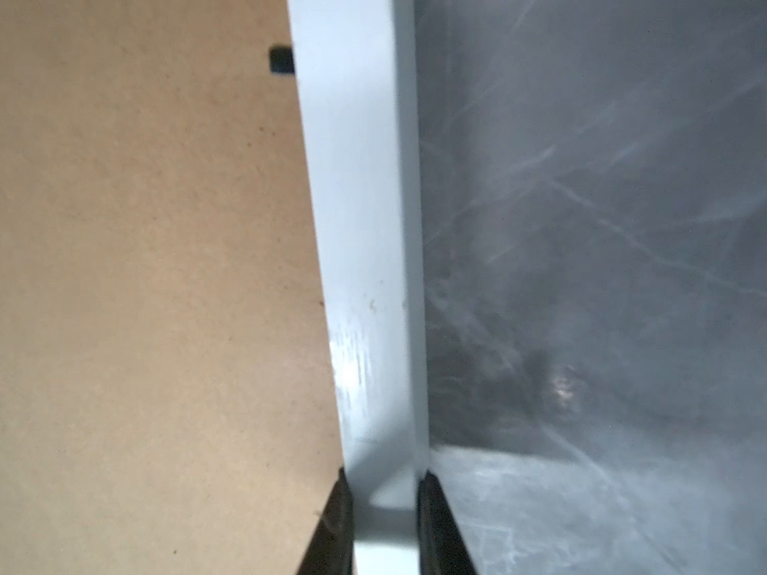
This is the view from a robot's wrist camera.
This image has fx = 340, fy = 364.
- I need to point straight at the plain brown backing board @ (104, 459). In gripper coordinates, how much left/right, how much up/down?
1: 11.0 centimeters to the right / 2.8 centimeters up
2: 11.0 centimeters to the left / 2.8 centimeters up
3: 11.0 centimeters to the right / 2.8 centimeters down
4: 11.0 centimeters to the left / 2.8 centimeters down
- 4
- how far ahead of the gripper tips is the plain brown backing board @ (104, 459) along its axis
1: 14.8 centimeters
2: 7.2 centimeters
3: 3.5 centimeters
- 3
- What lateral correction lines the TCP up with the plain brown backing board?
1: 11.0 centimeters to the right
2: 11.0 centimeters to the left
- 2
